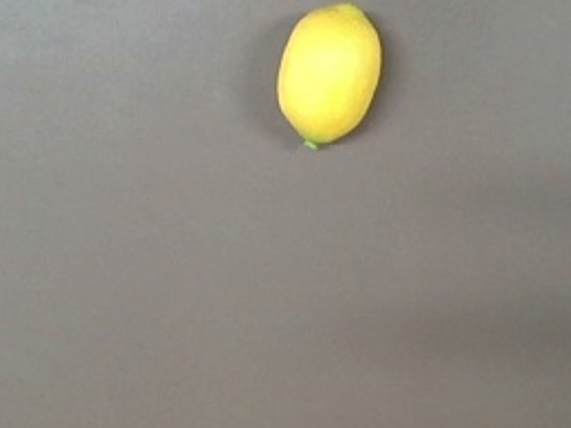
Question: Any idea how wide the lemon at 328,77 is? Reply in plain English.
Answer: About 6.1 centimetres across.

